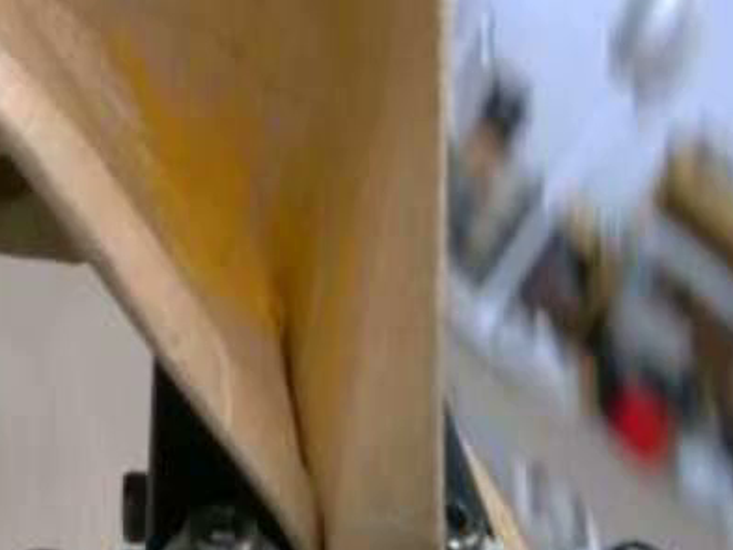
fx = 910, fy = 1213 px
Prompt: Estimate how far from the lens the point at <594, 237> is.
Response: 388cm

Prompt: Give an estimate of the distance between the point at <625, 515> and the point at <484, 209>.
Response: 183cm

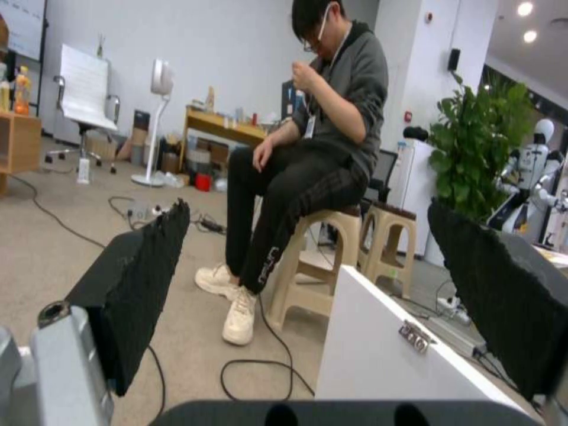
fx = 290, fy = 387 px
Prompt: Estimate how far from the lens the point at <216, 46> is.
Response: 465cm

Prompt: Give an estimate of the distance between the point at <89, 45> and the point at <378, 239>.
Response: 454cm

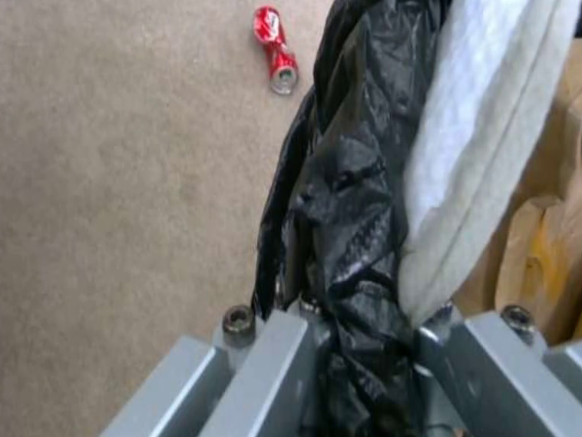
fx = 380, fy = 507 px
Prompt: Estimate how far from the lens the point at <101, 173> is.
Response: 53cm

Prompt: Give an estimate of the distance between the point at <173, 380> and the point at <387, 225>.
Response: 5cm

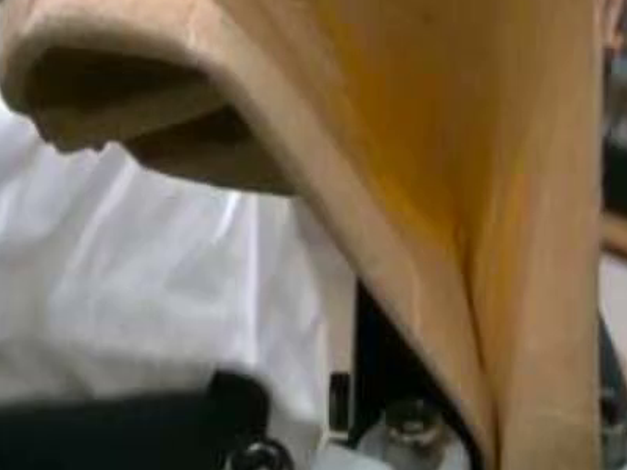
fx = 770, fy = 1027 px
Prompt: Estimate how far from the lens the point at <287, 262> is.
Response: 80cm

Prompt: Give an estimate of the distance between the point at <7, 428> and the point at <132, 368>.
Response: 10cm

